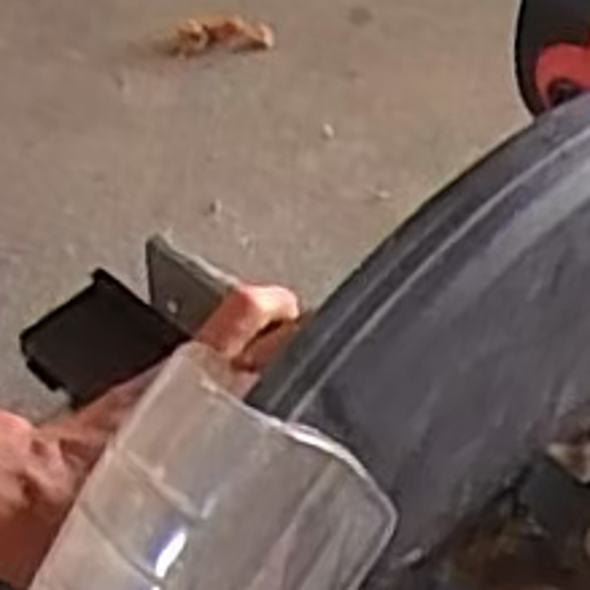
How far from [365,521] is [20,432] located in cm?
23.0

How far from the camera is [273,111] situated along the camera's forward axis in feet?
2.825

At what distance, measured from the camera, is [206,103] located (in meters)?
0.873

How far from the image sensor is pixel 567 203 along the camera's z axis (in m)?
0.320

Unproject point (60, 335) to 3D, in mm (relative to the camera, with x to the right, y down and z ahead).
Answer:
(-95, 16, 632)

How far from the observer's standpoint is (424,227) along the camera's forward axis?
31.2cm

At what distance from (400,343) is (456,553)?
8.6 cm

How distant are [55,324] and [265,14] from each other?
0.355m

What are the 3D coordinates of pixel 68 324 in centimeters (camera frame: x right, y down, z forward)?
(-9.2, 1.2, 63.3)

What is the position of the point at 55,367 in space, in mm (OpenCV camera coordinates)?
(-97, 29, 632)

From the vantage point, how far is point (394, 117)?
84.4cm

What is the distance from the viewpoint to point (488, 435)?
1.137 ft

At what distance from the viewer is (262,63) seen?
890mm

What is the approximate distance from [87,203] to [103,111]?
0.246ft

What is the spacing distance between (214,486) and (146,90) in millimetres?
619

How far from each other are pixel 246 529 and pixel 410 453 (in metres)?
0.048

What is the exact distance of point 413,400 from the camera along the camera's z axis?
31.0 centimetres

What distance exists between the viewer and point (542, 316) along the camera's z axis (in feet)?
1.100
